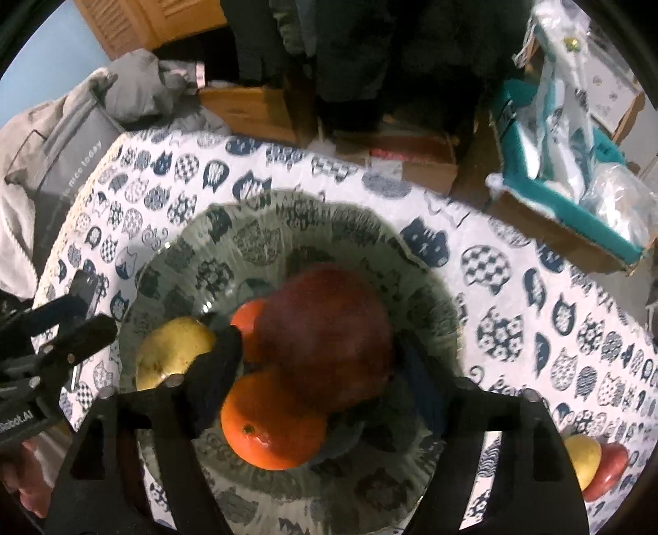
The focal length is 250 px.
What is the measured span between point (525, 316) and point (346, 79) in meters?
0.353

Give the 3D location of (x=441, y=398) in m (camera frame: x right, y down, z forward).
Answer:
(0.039, 0.042, 0.066)

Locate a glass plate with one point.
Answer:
(173, 268)

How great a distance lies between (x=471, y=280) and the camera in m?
0.156

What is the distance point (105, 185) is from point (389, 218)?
15.39 inches

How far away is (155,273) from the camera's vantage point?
20.1cm

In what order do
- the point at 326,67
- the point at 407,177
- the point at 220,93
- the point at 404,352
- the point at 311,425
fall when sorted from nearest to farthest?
1. the point at 404,352
2. the point at 311,425
3. the point at 326,67
4. the point at 407,177
5. the point at 220,93

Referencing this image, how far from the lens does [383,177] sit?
0.630ft

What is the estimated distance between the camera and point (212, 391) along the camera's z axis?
0.239 ft

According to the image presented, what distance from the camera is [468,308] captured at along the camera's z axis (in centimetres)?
14.8

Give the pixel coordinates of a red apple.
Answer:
(329, 338)

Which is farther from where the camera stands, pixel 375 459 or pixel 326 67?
pixel 326 67

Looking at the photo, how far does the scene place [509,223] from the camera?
0.284m

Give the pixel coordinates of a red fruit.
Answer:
(613,465)

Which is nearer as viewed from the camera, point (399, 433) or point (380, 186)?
point (399, 433)

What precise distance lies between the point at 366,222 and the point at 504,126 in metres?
0.297

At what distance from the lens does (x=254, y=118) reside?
2.018ft

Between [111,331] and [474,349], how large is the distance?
22.2 cm

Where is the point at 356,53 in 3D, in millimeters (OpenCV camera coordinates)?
(51, -282, 247)

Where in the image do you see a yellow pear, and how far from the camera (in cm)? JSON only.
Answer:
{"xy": [173, 346], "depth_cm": 13.9}

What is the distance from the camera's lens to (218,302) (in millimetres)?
206
